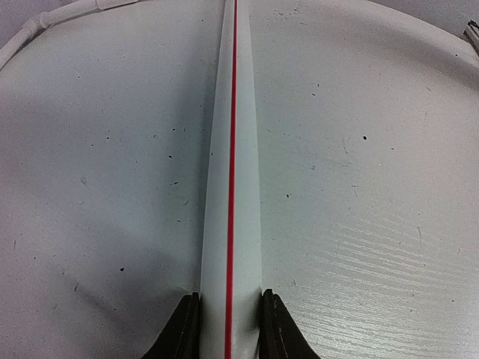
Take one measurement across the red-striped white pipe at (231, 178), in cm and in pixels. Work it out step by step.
True size ≈ 2.6 cm
Edge pixels: (208, 178), (258, 180)
Apparent size = sqrt((258 - 208)^2 + (180 - 178)^2) = 50 px
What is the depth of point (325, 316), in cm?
9.4
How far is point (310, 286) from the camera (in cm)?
10.1
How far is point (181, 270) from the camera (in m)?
0.11
